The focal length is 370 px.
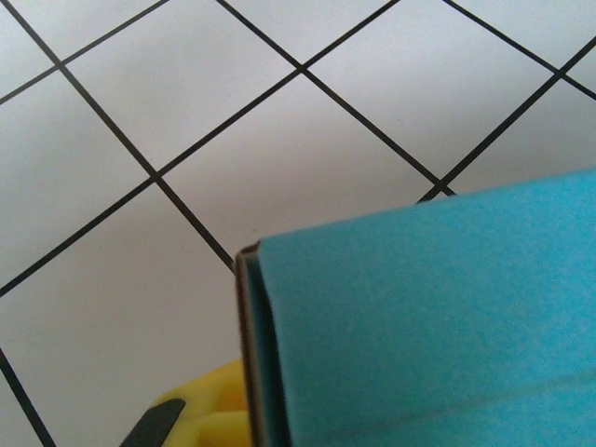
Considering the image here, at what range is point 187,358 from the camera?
15.5cm

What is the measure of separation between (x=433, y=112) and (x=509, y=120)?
0.129ft

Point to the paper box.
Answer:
(428,318)

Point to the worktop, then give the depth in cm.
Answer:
[280,158], 18.7 cm

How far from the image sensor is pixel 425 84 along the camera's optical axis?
0.657 ft

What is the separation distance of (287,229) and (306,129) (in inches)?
2.20

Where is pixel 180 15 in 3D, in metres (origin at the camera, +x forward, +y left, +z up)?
(0.224, 0.071, 0.129)

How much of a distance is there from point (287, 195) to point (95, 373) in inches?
4.50

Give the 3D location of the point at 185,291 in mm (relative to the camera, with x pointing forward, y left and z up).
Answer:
(165, 49, -30)

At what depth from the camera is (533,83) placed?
0.650 feet

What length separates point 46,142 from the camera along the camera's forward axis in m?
0.20

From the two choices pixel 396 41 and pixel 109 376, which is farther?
pixel 396 41

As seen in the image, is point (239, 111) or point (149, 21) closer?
point (239, 111)

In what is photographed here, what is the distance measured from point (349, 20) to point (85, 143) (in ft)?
0.55

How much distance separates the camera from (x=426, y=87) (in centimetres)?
19.9

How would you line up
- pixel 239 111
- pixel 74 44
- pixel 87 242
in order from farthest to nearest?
1. pixel 74 44
2. pixel 239 111
3. pixel 87 242

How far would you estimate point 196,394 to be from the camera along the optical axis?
66 millimetres

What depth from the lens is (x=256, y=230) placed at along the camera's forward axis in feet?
0.57

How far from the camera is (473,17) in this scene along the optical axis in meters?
0.22
